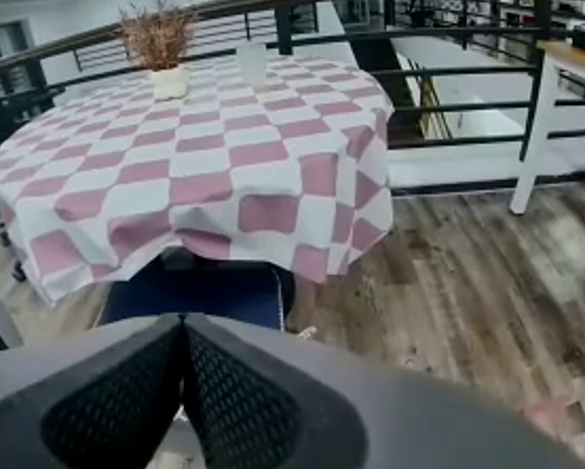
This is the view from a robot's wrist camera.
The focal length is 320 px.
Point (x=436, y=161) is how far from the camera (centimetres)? 168.9cm
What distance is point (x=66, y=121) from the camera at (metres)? 0.660m
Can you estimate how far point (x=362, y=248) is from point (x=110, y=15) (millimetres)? 6228mm
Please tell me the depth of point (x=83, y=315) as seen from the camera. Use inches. 42.7in
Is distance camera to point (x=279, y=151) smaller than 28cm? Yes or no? no
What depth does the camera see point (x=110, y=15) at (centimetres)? 421.2cm
